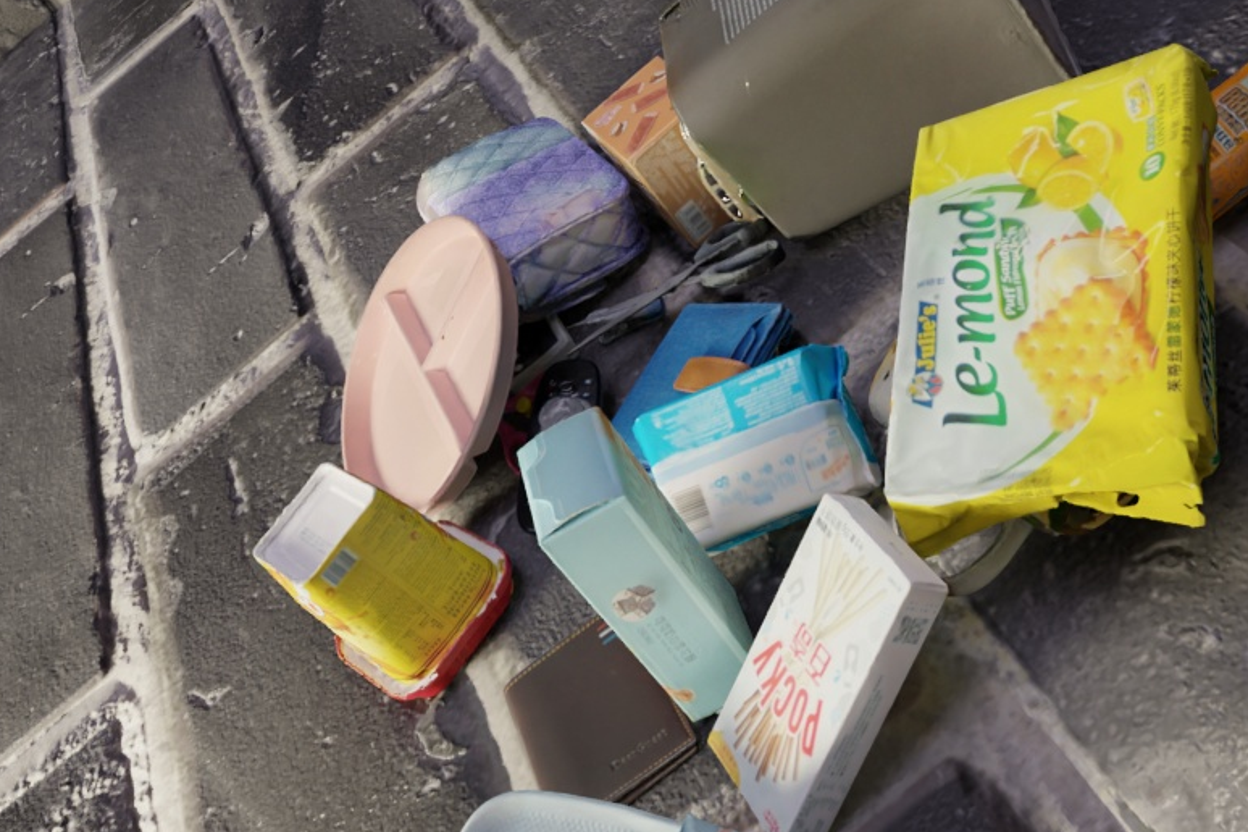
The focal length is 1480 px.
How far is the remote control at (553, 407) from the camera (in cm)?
99.6
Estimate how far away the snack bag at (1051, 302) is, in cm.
71.7
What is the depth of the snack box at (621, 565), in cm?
77.7
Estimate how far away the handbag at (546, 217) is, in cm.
114.3
